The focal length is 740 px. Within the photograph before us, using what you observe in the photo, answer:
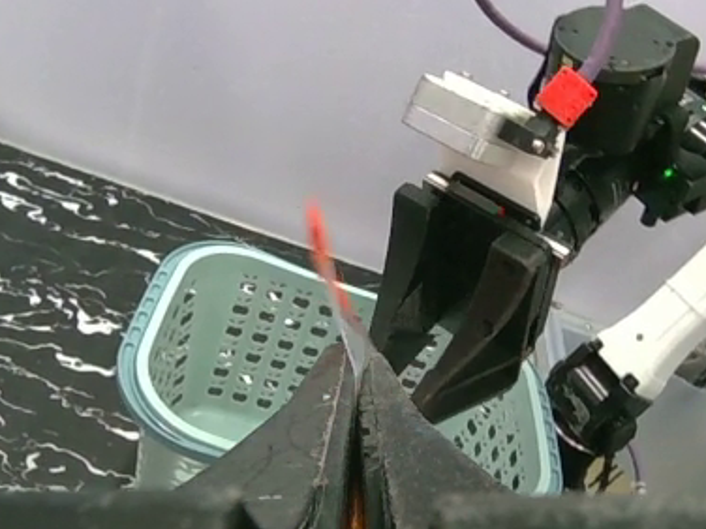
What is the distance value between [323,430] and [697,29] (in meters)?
0.806

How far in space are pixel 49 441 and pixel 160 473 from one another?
0.541 feet

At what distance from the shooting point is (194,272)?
0.547 meters

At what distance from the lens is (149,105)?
0.884 meters

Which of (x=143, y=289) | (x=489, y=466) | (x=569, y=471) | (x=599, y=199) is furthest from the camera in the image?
(x=143, y=289)

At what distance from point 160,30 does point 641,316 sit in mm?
595

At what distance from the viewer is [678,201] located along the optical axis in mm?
402

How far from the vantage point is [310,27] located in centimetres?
81.1

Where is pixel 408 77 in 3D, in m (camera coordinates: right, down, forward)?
(0.063, -0.210, 0.831)

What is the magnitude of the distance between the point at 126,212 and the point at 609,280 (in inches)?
24.00

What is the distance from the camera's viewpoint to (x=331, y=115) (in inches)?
34.03

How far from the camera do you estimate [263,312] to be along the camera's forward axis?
0.606 metres

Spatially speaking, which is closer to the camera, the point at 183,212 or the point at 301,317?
the point at 301,317

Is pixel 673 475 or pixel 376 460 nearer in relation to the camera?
pixel 376 460

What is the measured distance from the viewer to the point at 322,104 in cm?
85.8

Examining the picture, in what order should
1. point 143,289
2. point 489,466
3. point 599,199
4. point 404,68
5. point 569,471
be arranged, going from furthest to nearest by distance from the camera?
point 404,68 > point 143,289 > point 569,471 > point 489,466 > point 599,199

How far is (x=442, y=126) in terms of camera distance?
303mm

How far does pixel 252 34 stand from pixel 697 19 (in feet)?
1.560

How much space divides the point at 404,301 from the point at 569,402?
0.369m

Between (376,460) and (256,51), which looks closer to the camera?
(376,460)

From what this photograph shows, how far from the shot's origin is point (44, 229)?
777mm

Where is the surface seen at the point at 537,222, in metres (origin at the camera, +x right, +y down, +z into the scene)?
(0.082, -0.019, 0.325)

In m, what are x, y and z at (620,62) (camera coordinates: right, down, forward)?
(0.120, -0.091, 0.329)
